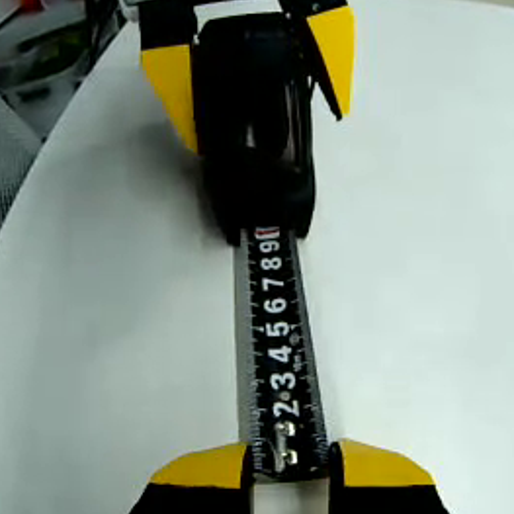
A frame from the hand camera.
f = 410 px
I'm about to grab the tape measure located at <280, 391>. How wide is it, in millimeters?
Around 25 millimeters, I'd say.
